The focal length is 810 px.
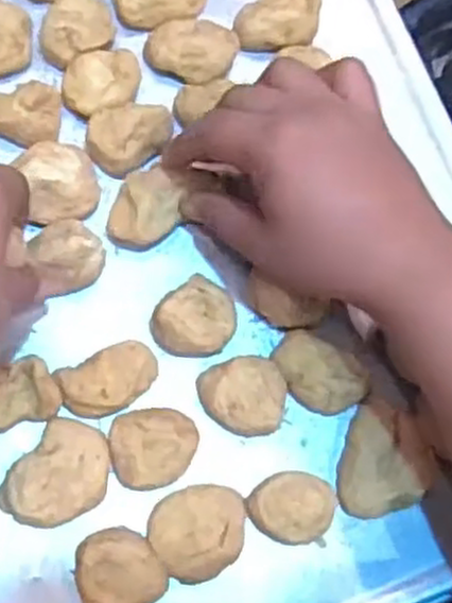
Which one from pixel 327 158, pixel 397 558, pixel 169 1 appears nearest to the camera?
pixel 327 158

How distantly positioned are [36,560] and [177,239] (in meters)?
0.172

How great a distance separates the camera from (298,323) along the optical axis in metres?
0.405

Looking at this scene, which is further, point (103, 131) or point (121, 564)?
point (103, 131)

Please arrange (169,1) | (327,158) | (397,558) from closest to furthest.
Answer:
(327,158), (397,558), (169,1)

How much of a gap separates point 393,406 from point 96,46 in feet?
0.774

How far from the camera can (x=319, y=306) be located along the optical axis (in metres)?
0.410

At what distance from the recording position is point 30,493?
0.359m

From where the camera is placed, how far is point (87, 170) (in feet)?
1.328

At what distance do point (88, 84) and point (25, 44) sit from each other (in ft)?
0.134

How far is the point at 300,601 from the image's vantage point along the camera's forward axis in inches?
14.93

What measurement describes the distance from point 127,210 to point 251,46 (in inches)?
4.63

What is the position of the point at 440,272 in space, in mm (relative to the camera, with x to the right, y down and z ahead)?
(86, -11, 339)

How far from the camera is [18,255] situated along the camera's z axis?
0.326 metres

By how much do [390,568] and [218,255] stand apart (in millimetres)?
174

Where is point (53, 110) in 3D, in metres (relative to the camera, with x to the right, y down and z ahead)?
(-0.089, -0.098, 0.414)

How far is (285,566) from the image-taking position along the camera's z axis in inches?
15.10

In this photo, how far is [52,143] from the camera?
396 mm

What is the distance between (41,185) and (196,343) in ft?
0.352

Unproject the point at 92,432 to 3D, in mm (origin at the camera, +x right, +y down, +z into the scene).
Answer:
(-63, 62, 379)

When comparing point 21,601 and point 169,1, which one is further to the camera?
point 169,1

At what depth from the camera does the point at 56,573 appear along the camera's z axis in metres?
0.363

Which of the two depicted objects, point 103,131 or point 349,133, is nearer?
point 349,133
